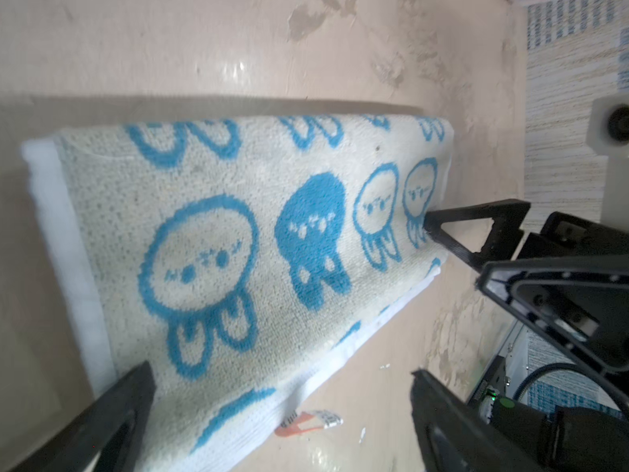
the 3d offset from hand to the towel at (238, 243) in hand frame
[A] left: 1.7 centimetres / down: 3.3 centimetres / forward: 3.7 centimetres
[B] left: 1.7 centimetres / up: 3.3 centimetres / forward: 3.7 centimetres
B

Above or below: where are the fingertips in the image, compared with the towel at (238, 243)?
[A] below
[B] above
A

